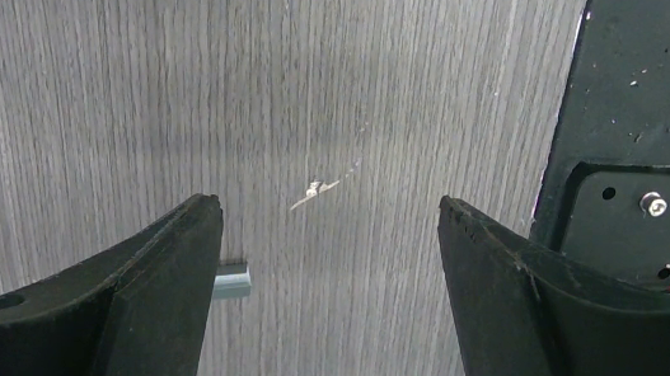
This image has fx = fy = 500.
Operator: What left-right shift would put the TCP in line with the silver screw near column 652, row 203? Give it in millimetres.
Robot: 147 millimetres right
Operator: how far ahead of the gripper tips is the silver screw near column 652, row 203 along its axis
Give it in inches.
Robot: roughly 1.6 inches
